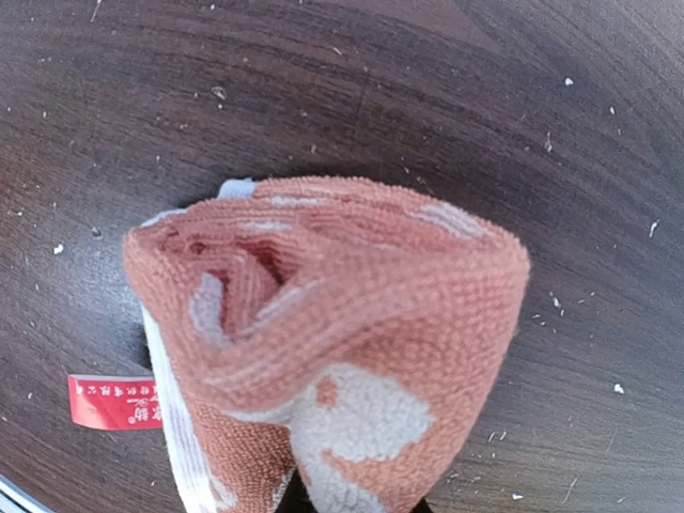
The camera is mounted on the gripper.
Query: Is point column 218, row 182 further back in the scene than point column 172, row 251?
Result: Yes.
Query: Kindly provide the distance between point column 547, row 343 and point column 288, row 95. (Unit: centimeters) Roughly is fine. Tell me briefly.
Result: Close to 12 cm.
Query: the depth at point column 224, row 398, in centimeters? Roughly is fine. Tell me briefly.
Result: Approximately 6 cm.
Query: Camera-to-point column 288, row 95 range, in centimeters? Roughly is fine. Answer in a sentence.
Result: The depth is 9 cm.
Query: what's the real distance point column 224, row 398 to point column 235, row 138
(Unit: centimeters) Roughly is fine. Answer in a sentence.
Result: I'd say 7 cm.
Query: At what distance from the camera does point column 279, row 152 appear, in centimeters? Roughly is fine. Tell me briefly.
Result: Maybe 10 cm.
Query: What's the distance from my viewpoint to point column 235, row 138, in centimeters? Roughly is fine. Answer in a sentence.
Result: The camera is 10 cm from point column 235, row 138.
